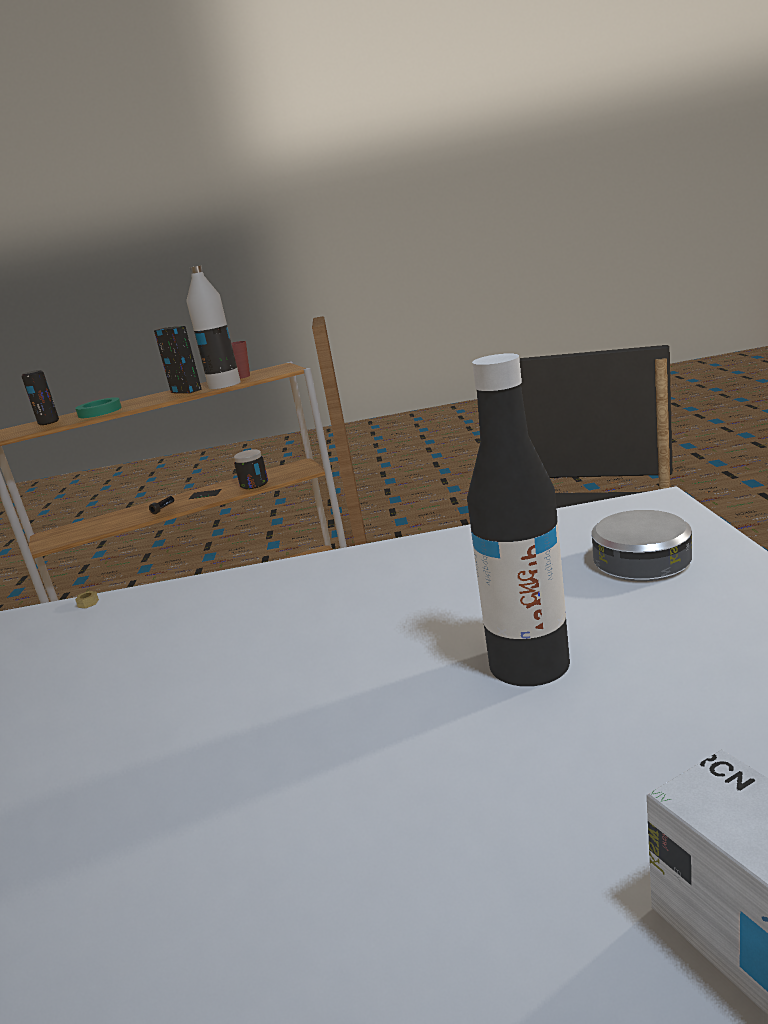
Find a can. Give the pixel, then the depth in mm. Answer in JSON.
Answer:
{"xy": [642, 545], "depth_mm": 630}

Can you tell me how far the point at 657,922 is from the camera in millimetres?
347

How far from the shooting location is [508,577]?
50.1 centimetres

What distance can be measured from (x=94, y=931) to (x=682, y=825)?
1.009 feet

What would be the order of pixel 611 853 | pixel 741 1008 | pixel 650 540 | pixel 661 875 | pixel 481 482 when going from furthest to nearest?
pixel 650 540 > pixel 481 482 > pixel 611 853 > pixel 661 875 > pixel 741 1008

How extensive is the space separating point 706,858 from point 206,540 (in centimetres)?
333.8

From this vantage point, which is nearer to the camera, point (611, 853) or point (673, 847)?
point (673, 847)

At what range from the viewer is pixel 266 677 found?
600 millimetres

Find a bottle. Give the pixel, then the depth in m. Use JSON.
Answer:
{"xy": [515, 536], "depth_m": 0.488}

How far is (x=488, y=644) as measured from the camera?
0.54 m

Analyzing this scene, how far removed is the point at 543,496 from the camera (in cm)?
48.6

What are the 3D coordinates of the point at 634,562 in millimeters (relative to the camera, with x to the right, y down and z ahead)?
(215, 43, 634)

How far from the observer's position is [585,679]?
52.8 centimetres

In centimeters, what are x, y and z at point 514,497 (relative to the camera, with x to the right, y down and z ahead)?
(8.5, -0.9, 48.1)

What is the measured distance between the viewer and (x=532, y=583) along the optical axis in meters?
0.50

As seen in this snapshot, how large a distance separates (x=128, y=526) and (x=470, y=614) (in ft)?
5.05

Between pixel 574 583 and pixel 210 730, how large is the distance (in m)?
0.33

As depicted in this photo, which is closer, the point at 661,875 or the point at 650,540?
the point at 661,875

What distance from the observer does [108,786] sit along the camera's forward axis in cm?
50.6
